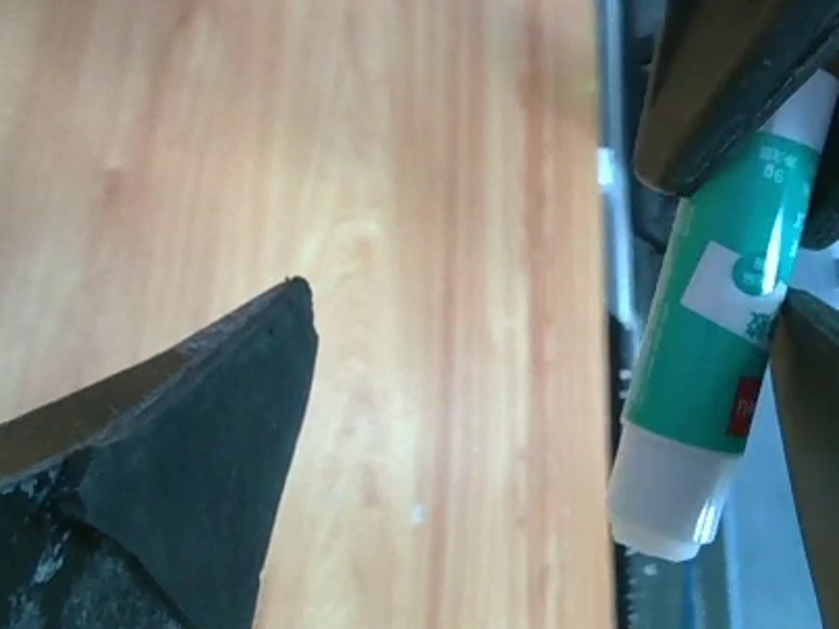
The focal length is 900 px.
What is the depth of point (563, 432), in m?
0.377
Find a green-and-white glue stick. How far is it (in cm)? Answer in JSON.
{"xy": [736, 231], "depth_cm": 13.2}
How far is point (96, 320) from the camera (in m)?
0.204
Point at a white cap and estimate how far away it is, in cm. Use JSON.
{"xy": [669, 476], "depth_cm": 13.1}
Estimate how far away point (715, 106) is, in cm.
12.4
